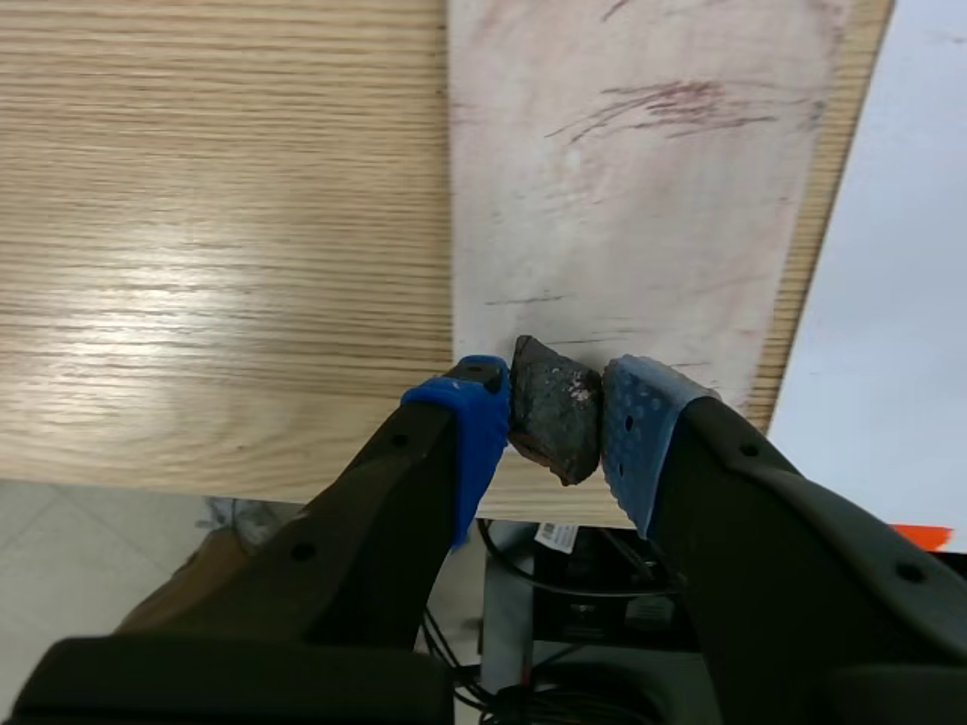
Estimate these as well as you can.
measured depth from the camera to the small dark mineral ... 14.4 centimeters
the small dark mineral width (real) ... 2.2 centimeters
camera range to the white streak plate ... 10.8 centimeters
